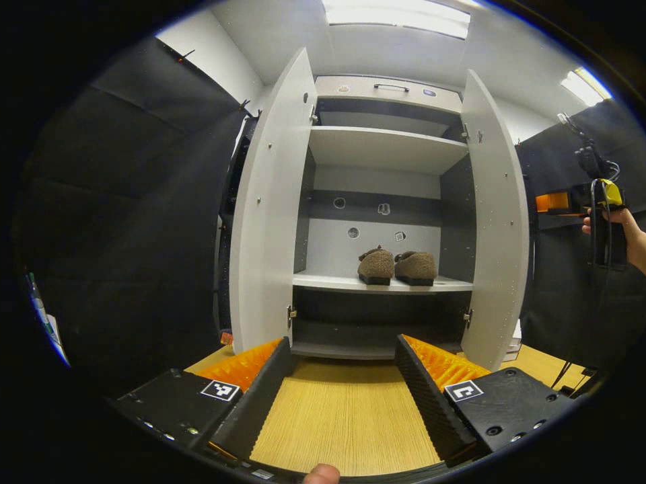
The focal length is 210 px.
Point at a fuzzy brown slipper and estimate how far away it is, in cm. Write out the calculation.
Location: (377, 259)
Endpoints: (360, 263), (393, 266)
Span in the image = sqrt((393 - 360)^2 + (266 - 263)^2) = 33 px
Actual span ≈ 7.5 cm
Distance from the camera = focal length * actual span / span in the image = 210 * 7.5 / 33 = 47.7 cm
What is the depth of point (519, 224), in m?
0.289
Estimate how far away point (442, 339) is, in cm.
47.9
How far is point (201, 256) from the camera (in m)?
0.876
